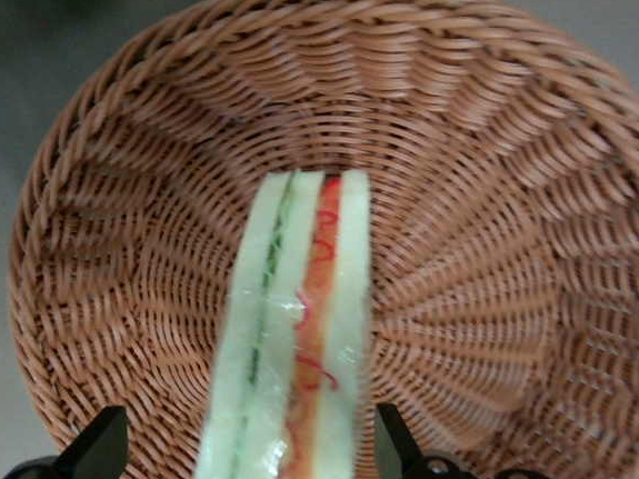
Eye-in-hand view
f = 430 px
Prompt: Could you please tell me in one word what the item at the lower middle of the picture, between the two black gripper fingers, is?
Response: Sandwich

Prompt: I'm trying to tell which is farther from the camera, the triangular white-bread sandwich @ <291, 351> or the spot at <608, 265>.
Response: the spot at <608, 265>

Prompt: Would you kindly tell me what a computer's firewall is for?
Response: Blocking unwanted network traffic

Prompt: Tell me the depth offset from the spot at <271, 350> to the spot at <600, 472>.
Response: roughly 0.046 meters

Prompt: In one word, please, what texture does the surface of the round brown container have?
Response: Woven

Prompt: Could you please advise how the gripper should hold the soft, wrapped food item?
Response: Gently, without squeezing it

